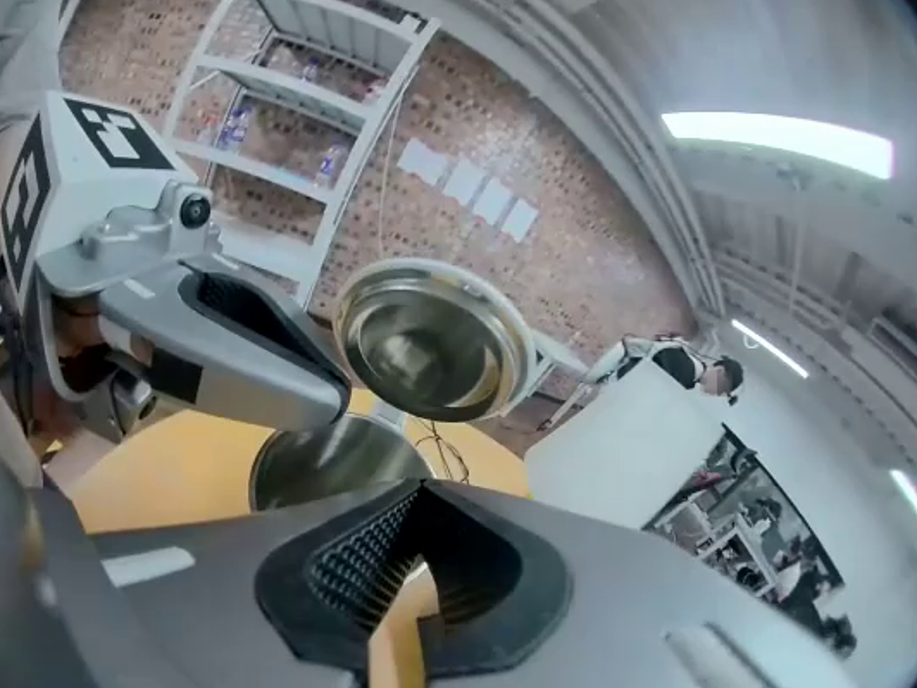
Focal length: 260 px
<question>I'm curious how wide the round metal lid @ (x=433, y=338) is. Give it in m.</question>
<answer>0.121</answer>
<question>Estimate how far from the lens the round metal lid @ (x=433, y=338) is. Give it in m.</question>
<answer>0.152</answer>
